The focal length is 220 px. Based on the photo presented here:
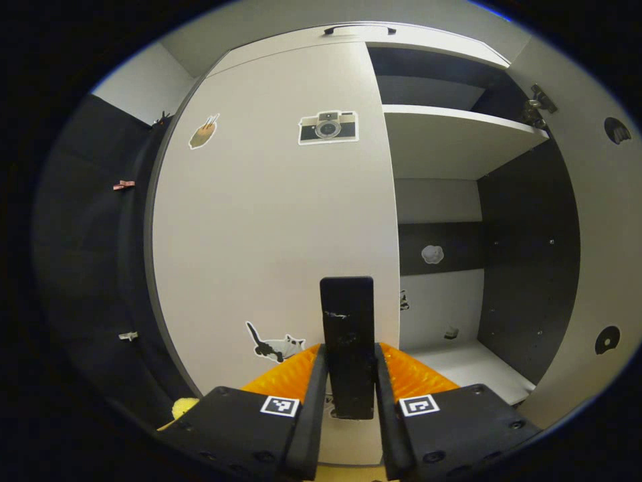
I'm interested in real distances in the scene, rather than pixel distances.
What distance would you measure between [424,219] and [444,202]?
67 millimetres

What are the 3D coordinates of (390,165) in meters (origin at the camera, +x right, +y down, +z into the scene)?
(0.051, -0.066, 0.147)

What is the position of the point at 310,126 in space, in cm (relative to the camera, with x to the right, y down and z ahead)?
(-1.2, -11.3, 16.2)

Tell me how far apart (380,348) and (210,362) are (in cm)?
19.0

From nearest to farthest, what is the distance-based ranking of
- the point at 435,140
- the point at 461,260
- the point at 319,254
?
1. the point at 319,254
2. the point at 435,140
3. the point at 461,260

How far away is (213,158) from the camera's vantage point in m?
0.180

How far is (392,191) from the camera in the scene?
146mm

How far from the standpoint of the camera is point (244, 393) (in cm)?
6.6

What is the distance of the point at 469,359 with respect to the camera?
313mm

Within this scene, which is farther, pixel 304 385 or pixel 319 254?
pixel 319 254

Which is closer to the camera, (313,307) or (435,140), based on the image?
(313,307)

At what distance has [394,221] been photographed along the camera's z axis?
0.476 feet

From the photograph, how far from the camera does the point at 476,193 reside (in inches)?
15.60

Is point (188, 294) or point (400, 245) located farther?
point (400, 245)

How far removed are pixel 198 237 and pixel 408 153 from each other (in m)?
0.321

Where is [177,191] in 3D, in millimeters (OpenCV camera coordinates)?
(-157, -60, 188)

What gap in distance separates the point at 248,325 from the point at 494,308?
0.474m

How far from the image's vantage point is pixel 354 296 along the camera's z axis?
0.116 metres

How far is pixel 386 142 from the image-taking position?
5.84 inches

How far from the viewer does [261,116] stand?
0.569 feet

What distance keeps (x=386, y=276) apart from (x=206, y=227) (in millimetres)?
162

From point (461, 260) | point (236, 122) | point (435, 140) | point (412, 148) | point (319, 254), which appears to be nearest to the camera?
point (319, 254)

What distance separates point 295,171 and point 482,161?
0.343m
